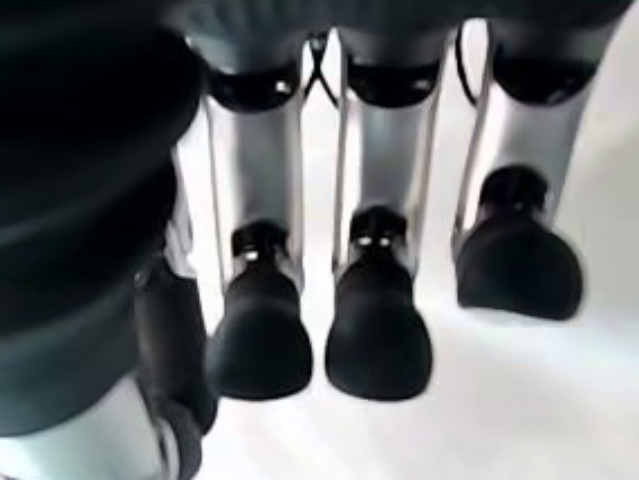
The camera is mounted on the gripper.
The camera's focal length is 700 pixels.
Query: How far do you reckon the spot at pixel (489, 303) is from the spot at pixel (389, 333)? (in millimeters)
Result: 18
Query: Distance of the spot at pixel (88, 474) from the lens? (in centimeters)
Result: 8.9
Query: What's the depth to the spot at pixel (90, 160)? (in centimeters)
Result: 6.3
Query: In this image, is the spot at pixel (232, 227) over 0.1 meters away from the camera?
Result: Yep
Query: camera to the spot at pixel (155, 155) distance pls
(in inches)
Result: 2.7
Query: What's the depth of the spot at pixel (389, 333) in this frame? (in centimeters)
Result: 13.0
